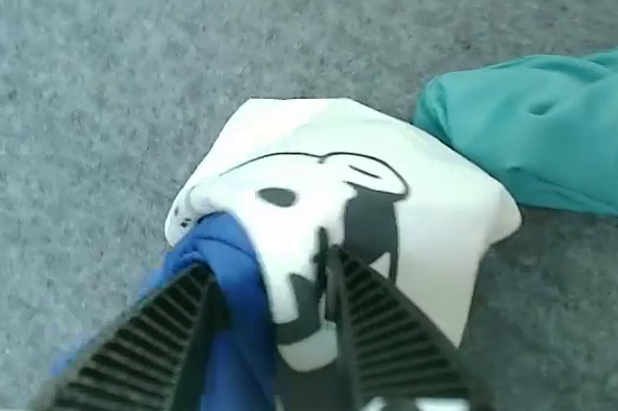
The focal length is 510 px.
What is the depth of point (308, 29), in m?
0.29
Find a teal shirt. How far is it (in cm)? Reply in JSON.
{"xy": [543, 135], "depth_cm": 21.6}
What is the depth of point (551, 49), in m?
0.28
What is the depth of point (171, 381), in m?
0.09
